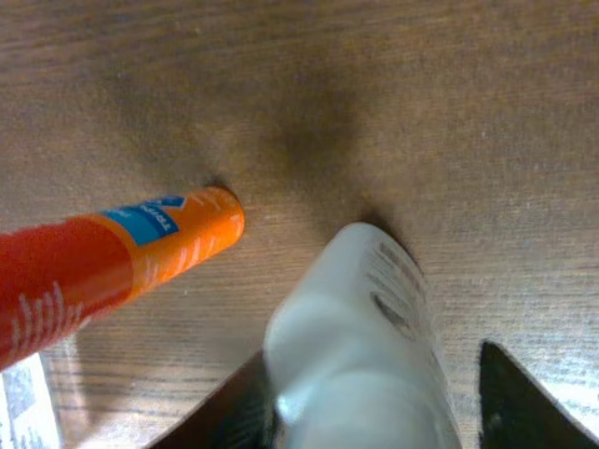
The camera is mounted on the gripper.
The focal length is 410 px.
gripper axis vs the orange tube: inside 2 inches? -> Nope
